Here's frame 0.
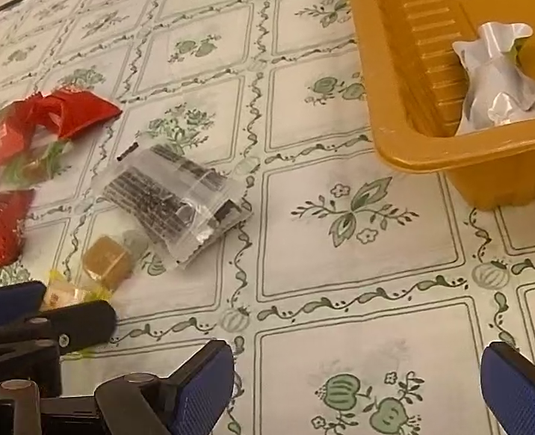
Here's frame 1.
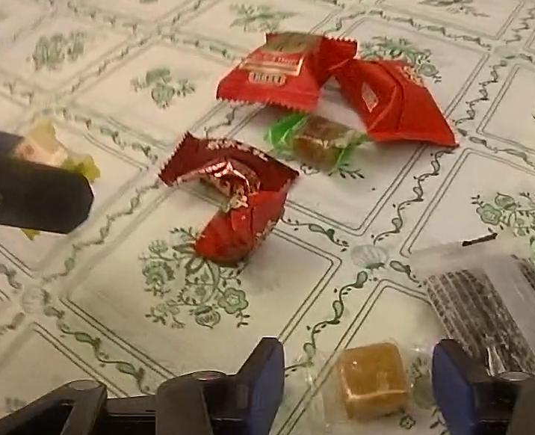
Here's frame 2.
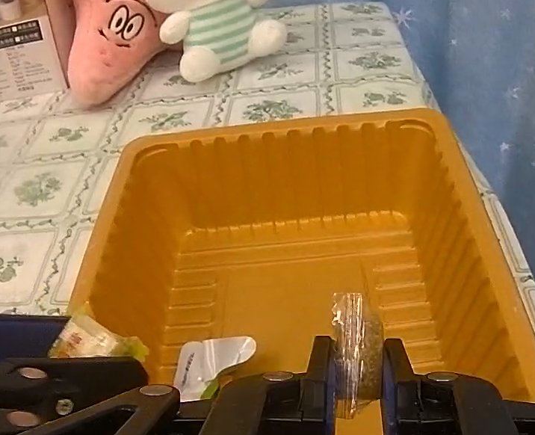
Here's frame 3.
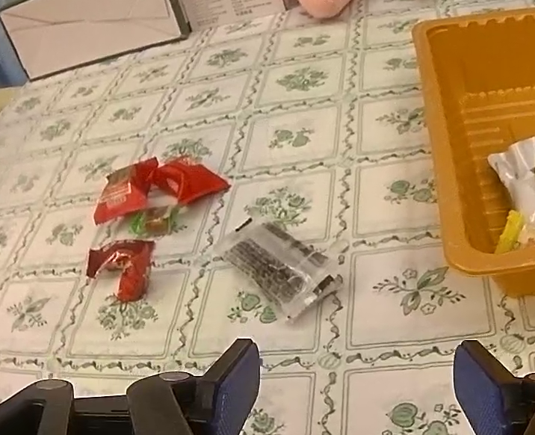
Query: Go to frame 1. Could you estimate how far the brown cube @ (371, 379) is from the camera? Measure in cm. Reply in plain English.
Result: About 16.1 centimeters from the camera.
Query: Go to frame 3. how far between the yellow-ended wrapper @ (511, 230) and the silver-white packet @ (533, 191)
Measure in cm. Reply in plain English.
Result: Around 3.5 centimeters.
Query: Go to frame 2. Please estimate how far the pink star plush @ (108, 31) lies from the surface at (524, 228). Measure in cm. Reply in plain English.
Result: Around 74.2 centimeters, point to point.
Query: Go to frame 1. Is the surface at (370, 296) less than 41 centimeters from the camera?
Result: yes
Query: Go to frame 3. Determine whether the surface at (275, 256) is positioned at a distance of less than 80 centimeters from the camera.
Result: yes
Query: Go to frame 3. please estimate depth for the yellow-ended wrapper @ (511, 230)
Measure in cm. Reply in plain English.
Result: 29.7 centimeters from the camera.
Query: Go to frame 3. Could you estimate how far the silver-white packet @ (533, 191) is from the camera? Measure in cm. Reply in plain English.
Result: Approximately 31.2 centimeters.
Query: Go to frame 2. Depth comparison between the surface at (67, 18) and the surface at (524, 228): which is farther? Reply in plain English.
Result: The surface at (524, 228), by depth.
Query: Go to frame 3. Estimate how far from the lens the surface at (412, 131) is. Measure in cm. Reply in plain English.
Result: Approximately 42.9 centimeters.
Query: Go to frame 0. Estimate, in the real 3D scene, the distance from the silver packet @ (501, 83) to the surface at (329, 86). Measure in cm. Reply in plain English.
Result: approx 10.2 centimeters
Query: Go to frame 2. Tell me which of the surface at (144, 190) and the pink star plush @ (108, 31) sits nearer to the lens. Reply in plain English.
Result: That would be the surface at (144, 190).
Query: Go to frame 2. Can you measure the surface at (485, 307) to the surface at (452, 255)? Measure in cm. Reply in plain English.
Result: I get 5.0 centimeters.
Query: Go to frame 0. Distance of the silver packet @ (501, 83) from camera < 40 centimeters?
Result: yes
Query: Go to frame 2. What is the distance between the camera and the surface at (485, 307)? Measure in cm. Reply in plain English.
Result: Its depth is about 23.7 centimeters.
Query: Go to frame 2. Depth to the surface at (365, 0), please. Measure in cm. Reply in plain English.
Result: The camera is 70.8 centimeters from the surface at (365, 0).
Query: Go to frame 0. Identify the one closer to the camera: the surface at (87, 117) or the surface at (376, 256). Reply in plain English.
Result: The surface at (376, 256) is in front.
